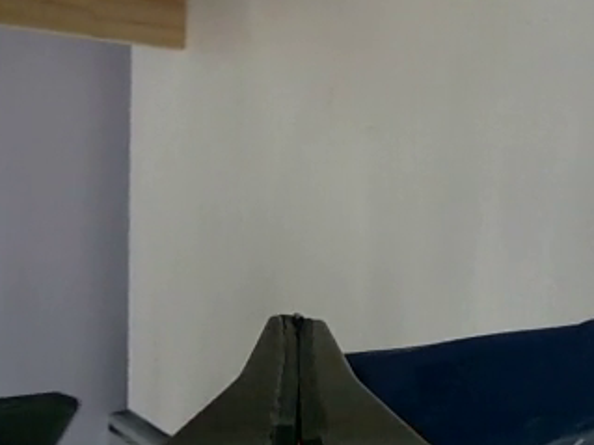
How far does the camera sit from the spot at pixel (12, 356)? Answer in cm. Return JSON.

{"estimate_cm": 77.8}

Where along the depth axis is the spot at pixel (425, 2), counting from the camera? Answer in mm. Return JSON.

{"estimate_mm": 452}

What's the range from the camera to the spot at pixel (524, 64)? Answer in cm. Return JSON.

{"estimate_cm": 39.6}

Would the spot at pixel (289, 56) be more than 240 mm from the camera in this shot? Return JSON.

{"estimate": true}

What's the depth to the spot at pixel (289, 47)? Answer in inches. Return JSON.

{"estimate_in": 22.2}

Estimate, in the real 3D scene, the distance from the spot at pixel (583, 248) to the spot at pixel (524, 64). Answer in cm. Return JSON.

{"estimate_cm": 10.5}

